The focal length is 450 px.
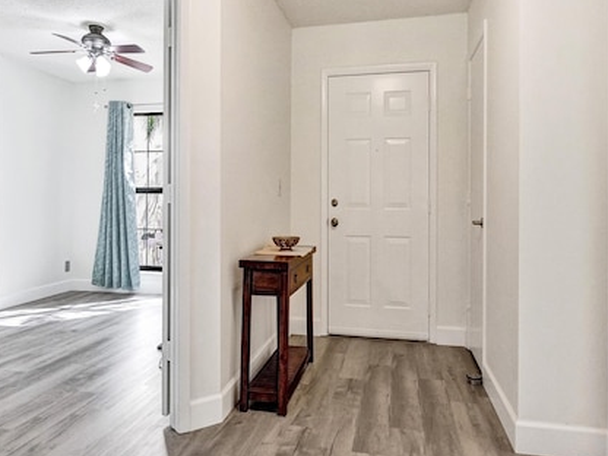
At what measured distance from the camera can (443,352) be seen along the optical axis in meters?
3.28

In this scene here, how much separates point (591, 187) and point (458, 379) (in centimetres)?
146

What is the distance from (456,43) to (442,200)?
119 centimetres

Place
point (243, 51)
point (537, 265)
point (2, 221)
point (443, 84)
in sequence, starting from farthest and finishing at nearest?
1. point (2, 221)
2. point (443, 84)
3. point (243, 51)
4. point (537, 265)

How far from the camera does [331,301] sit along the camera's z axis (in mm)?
3668

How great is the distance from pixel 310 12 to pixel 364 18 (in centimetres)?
43

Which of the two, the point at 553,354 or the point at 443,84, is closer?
the point at 553,354

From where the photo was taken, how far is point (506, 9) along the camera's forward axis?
212 cm

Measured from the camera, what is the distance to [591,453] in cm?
191

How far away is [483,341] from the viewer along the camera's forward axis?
2683mm

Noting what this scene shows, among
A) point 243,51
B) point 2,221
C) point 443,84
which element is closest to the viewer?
point 243,51

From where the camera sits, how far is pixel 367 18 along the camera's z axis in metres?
3.38

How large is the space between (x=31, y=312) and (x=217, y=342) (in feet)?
10.6

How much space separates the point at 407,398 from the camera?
252 cm

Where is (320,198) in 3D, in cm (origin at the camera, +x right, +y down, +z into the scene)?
(14, -25, 360)

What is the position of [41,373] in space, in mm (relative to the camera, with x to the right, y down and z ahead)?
(-1642, 903, 2916)

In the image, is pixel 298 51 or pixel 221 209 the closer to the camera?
pixel 221 209

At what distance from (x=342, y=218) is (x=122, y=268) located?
118 inches

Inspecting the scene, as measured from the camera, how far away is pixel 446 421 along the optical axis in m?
2.26

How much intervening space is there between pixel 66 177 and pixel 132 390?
3787 mm

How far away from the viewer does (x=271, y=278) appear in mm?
2405

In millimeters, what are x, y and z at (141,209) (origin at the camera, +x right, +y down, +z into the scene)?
(-2013, -237, 5622)

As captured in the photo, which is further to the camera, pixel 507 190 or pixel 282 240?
pixel 282 240
